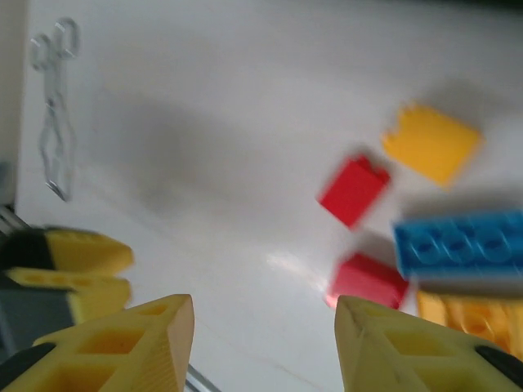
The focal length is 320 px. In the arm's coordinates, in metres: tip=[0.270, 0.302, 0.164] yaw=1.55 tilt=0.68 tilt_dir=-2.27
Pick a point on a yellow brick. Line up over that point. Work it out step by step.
Yellow brick: pixel (433, 143)
Going straight down, the gripper lands at: (379, 234)
Offset right in the picture ≈ 0.034 m
Offset up in the picture ≈ 0.057 m
Picture right, in the arm's axes = (cos(yaw), sin(yaw)) = (cos(1.55), sin(1.55)) = (0.021, 1.000)
Picture up, in the arm's axes = (-sin(yaw), cos(yaw)) = (-1.000, 0.021)
Move = offset right * picture right + offset up * picture up = 0.034 * (0.021, 1.000) + 0.057 * (-1.000, 0.021) = (-0.056, 0.035) m
New position = tip + move = (0.270, 0.302) + (-0.056, 0.035) = (0.214, 0.337) m
Length of the move = sqrt((-0.056)^2 + 0.035^2) = 0.066 m
Already lined up (within 0.02 m)? 0.066 >= 0.02, so no
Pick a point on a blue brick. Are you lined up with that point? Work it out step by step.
Blue brick: pixel (480, 244)
Going straight down, the gripper lands at: (379, 234)
Offset right in the picture ≈ 0.057 m
Offset up in the picture ≈ 0.003 m
Picture right, in the arm's axes = (cos(yaw), sin(yaw)) = (cos(1.55), sin(1.55)) = (0.021, 1.000)
Picture up, in the arm's axes = (-sin(yaw), cos(yaw)) = (-1.000, 0.021)
Move = offset right * picture right + offset up * picture up = 0.057 * (0.021, 1.000) + 0.003 * (-1.000, 0.021) = (-0.002, 0.057) m
New position = tip + move = (0.270, 0.302) + (-0.002, 0.057) = (0.268, 0.359) m
Length of the move = sqrt((-0.002)^2 + 0.057^2) = 0.057 m
Lined up (within 0.02 m)? 0.057 >= 0.02, so no
